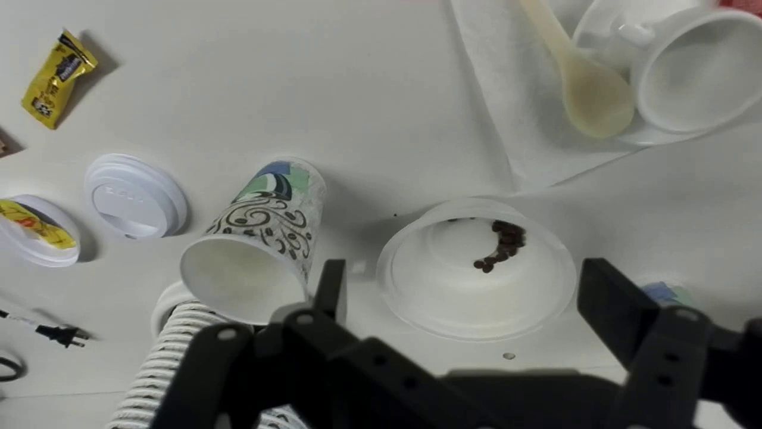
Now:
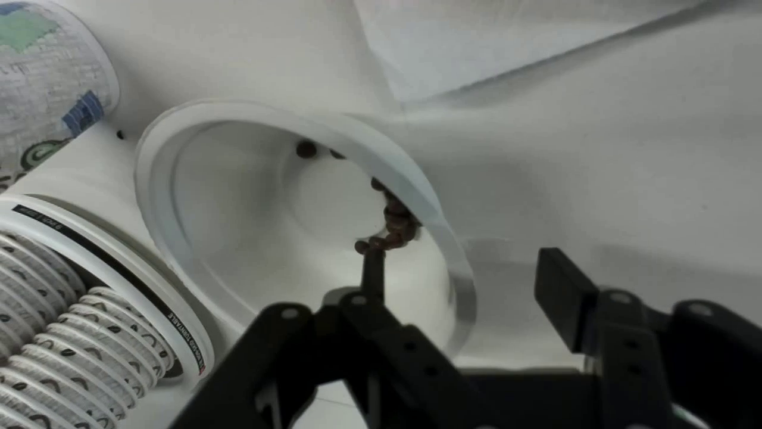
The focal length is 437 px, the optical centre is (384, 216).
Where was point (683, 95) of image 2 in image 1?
[652, 172]
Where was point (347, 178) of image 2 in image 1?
[475, 228]
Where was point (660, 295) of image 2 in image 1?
[650, 261]
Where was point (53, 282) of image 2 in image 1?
hidden
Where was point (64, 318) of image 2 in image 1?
hidden
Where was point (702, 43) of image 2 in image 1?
[658, 153]
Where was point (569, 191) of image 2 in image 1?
[601, 218]
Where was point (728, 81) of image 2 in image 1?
[670, 165]
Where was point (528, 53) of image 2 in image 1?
[585, 164]
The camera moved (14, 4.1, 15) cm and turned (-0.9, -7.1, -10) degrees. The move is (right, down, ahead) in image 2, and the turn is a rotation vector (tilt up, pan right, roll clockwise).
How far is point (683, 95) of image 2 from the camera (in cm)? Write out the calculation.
Same point in image 1: (652, 172)
Lens distortion: small
Without the rotation = (652, 172) rotated by (0.9, 7.1, 10) degrees = (738, 217)
Shift in y = 217 - 95 = 122 px
Pixels from centre = 217 - 216 = 1 px
Depth = (focal length * move down - pixels from centre * move ahead) / shift = (437 * 4.1 - 1 * 15) / 122 = (1791.7 - 15) / 122 = 1776.7 / 122 = 14.6 cm
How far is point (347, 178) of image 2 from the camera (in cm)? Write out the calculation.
Same point in image 1: (475, 228)
Lens distortion: small
Without the rotation = (475, 228) rotated by (0.9, 7.1, 10) degrees = (530, 242)
Shift in x = 530 - 347 = 183 px
Pixels from centre = 530 - 384 = 146 px
Depth = (focal length * move right - pixels from centre * move ahead) / shift = (437 * 14 - 146 * 15) / 183 = (6118 - 2190) / 183 = 3928 / 183 = 21.5 cm
